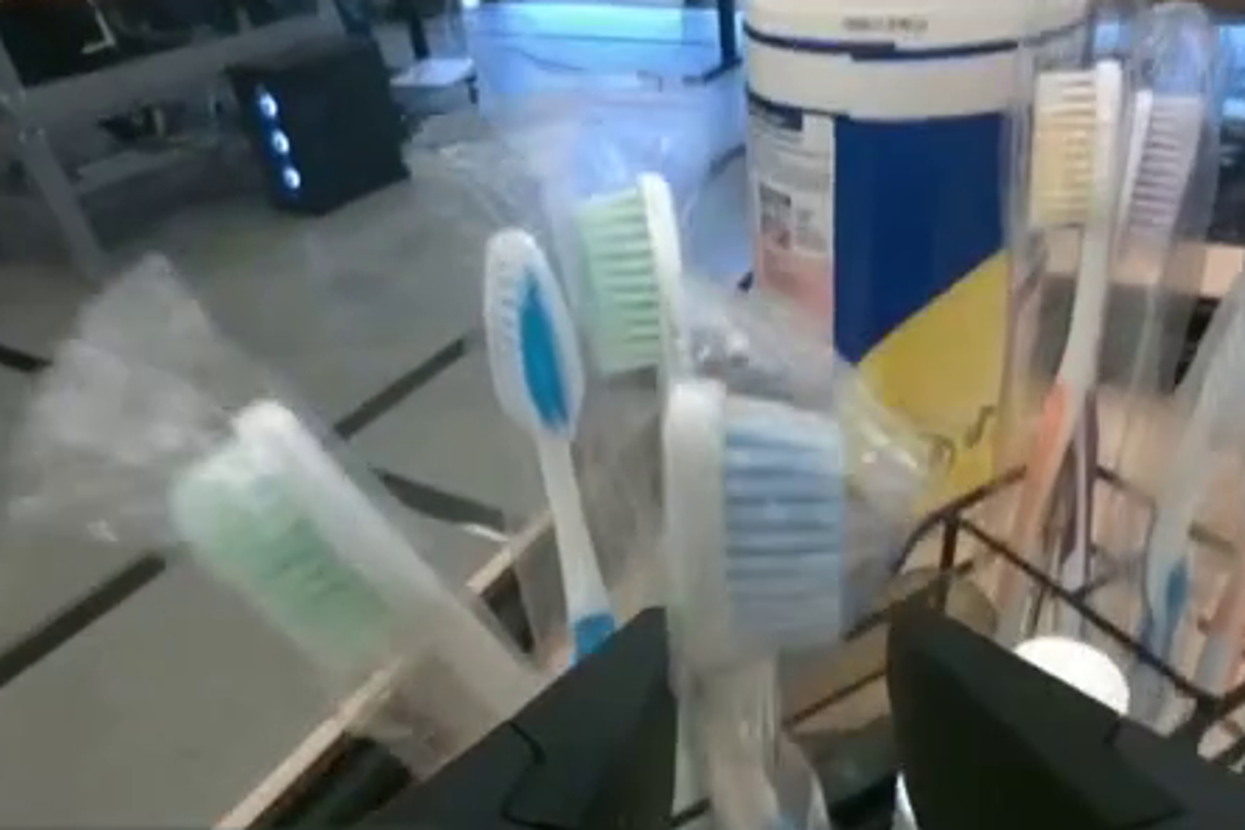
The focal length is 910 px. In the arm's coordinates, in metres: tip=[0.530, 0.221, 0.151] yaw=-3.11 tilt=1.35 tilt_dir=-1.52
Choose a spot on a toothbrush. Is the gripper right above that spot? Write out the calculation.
Toothbrush: at (531, 340)
Where the gripper would land: (793, 640)
Gap right in the image ≈ -0.035 m
Gap up in the image ≈ 0.041 m
Image right, in the arm's axes = (cos(yaw), sin(yaw)) = (cos(-3.11), sin(-3.11)) = (-1.000, -0.032)
Image up, in the arm's axes = (-sin(yaw), cos(yaw)) = (0.032, -1.000)
Move = gap right × image right + gap up × image up = -0.035 × (-1.000, -0.032) + 0.041 × (0.032, -1.000) = (0.036, -0.040) m
Goal = tip + move = (0.530, 0.221) + (0.036, -0.040) = (0.566, 0.181) m
Distance to move = √(0.036² + (-0.040)²) = 0.054 m
Lined up (within 0.02 m)? 0.054 ≥ 0.02, so no
